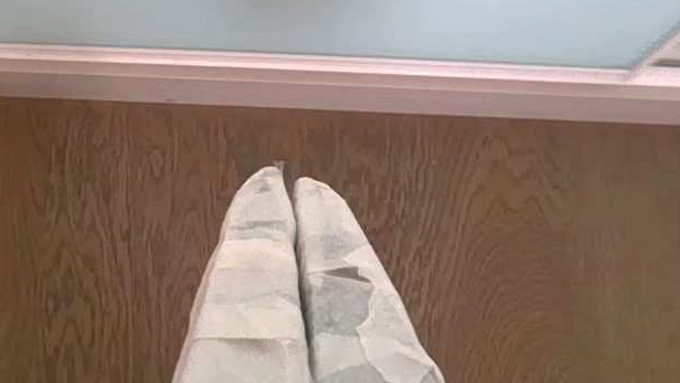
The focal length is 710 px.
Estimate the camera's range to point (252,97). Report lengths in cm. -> approximately 75.0 cm
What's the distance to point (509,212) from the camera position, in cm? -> approximately 77.6 cm
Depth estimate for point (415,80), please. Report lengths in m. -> approximately 0.734 m
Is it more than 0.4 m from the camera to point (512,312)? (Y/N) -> Y
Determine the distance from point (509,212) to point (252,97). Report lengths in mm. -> approximately 292 mm
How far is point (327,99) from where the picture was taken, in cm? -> approximately 76.1 cm
